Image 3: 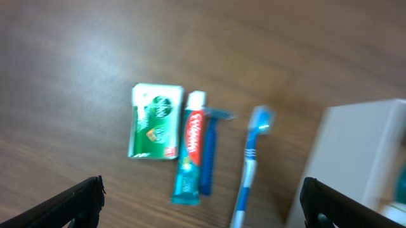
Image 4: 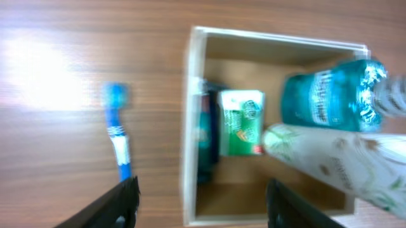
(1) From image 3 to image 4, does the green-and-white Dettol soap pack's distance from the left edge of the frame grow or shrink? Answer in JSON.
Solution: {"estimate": "grow"}
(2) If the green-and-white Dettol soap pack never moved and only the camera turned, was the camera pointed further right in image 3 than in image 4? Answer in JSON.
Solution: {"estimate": "yes"}
